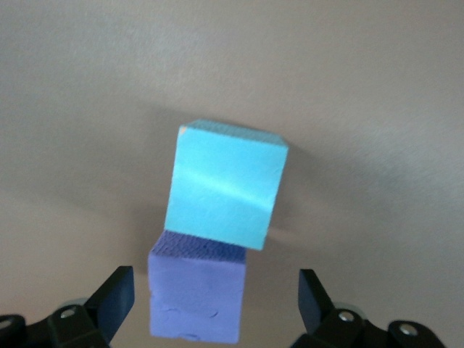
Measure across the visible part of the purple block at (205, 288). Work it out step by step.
Actual span ≈ 5.9 cm
Endpoints: (149, 282), (243, 292)
Span in the image = √((243 − 149)² + (292 − 282)²) = 95 px
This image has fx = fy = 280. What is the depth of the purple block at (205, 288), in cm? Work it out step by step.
Depth = focal length × actual span / span in the image = 280 × 5.9 / 95 = 17.4 cm
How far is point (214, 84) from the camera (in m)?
0.20
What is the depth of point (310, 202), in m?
0.22
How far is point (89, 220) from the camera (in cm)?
23.0
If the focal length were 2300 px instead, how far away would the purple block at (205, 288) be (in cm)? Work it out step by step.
Depth = focal length × actual span / span in the image = 2300 × 5.9 / 95 = 142.8 cm
